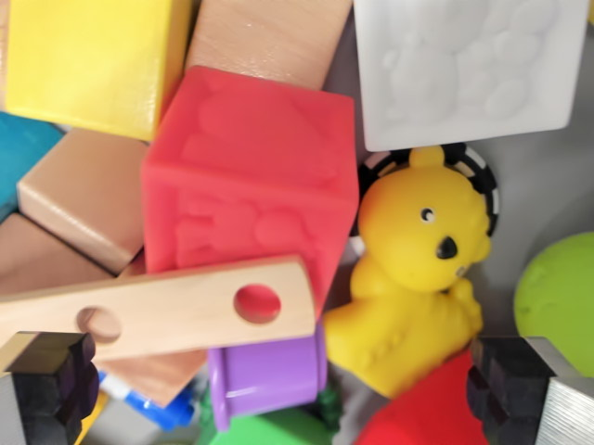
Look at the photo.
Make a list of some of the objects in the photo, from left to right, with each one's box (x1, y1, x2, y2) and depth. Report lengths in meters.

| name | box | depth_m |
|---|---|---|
| wooden block | [0, 214, 111, 295] | 0.172 |
| wooden block | [0, 257, 316, 360] | 0.137 |
| wooden block | [0, 0, 9, 110] | 0.131 |
| yellow block | [6, 0, 191, 140] | 0.132 |
| wooden block | [18, 129, 148, 274] | 0.164 |
| wooden block | [96, 252, 206, 406] | 0.184 |
| red rubber block | [142, 67, 358, 315] | 0.121 |
| wooden block | [187, 0, 352, 89] | 0.145 |
| purple plastic spool | [208, 324, 328, 431] | 0.156 |
| yellow bear toy | [324, 146, 490, 398] | 0.157 |
| black and white ring | [350, 143, 499, 255] | 0.180 |
| red rubber block | [355, 351, 488, 445] | 0.161 |
| white rubber block | [355, 0, 589, 151] | 0.127 |
| green ball | [514, 233, 594, 377] | 0.165 |

